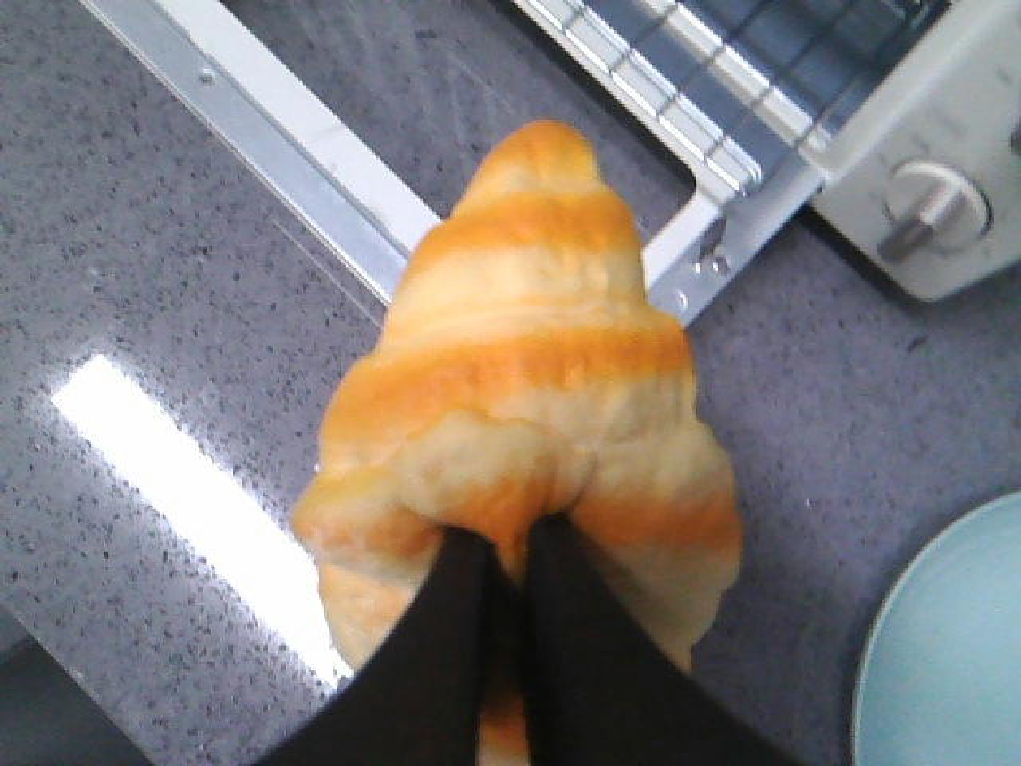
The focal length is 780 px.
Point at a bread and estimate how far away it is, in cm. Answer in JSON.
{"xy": [535, 401], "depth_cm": 11.6}
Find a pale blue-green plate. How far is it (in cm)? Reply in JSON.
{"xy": [957, 655], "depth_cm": 31.8}
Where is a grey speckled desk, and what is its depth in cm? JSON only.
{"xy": [145, 305], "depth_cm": 32.5}
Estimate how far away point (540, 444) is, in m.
0.113
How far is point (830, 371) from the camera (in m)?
0.344
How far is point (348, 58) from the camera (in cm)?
35.4
